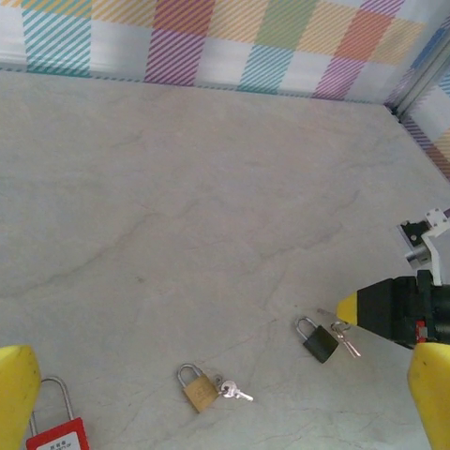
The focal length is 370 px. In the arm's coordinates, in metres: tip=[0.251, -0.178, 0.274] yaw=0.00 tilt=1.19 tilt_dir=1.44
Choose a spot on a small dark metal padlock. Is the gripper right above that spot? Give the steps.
Small dark metal padlock: pixel (320, 339)
Spot straight below the gripper: below the picture
Error right in the picture ≈ 0.190 m
Error up in the picture ≈ 0.132 m
Picture right, in the arm's axes = (cos(yaw), sin(yaw)) = (cos(0.00), sin(0.00)) = (1.000, 0.000)
Picture up, in the arm's axes = (-sin(yaw), cos(yaw)) = (0.000, 1.000)
Move = error right * picture right + error up * picture up = 0.190 * (1.000, 0.000) + 0.132 * (0.000, 1.000) = (0.190, 0.132) m
Goal = tip + move = (0.251, -0.178) + (0.190, 0.132) = (0.441, -0.046) m
Distance to move = sqrt(0.190^2 + 0.132^2) = 0.231 m
Lined up (within 0.02 m)? 0.231 >= 0.02, so no
